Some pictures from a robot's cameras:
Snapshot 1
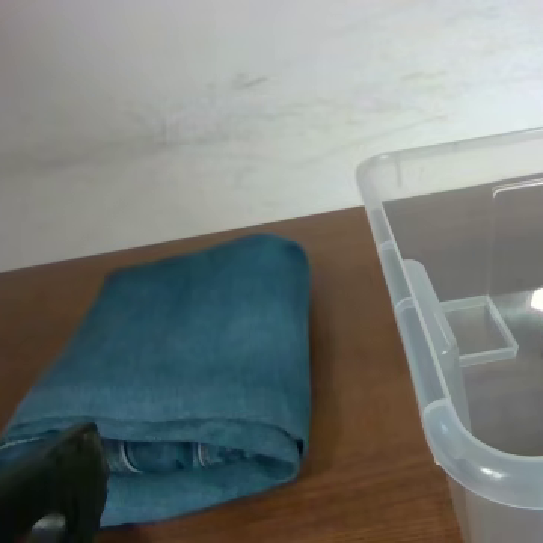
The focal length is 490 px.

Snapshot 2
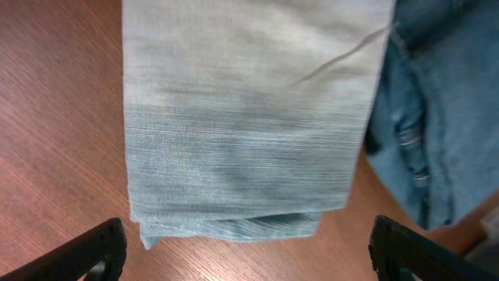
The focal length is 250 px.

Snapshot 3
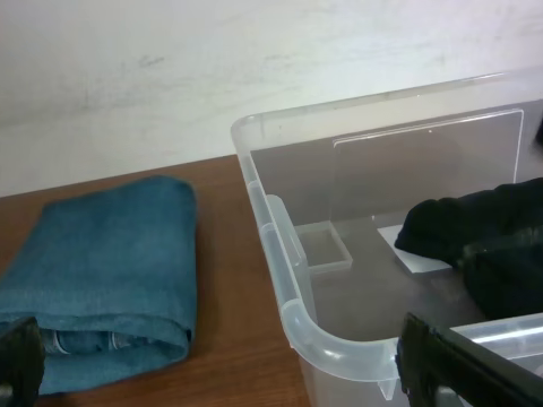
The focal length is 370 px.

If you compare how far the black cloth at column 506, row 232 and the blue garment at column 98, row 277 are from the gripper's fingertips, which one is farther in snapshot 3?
the black cloth
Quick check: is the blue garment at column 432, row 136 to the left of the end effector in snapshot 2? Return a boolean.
false
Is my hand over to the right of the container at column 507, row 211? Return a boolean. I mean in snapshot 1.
false
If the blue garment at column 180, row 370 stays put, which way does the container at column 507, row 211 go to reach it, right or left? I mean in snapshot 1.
left
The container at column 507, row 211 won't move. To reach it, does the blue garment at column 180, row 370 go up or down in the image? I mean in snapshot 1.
up
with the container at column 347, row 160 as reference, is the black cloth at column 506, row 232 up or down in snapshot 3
down
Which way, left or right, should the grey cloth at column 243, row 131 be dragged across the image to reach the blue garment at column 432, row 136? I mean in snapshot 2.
right
